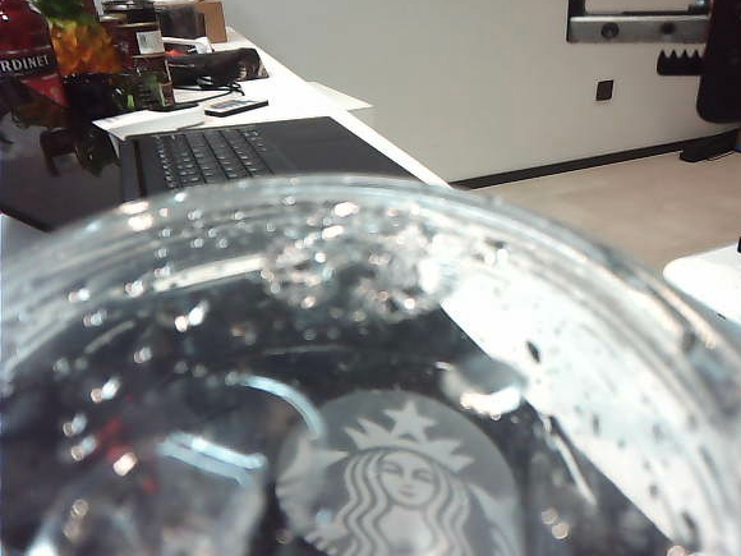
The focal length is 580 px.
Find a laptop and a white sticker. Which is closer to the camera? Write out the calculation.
Laptop: at (202, 156), depth ≈ 53.0 cm
White sticker: at (148, 41), depth ≈ 70.8 cm
Depths: 53.0 < 70.8
Closer to the camera: laptop
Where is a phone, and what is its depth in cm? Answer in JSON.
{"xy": [236, 105], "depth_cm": 75.1}
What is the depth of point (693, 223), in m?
2.341
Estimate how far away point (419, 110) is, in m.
2.192
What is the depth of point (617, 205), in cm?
251.0
